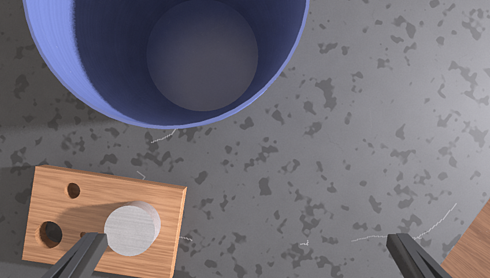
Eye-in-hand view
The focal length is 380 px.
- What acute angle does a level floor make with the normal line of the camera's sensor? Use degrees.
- 89°
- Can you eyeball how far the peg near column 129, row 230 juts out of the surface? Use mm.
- 16 mm
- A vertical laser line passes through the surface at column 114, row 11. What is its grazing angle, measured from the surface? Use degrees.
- 7°
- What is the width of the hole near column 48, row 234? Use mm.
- 17 mm
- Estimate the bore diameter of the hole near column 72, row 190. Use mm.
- 10 mm
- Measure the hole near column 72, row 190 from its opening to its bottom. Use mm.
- 11 mm
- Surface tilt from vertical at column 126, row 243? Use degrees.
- 90°
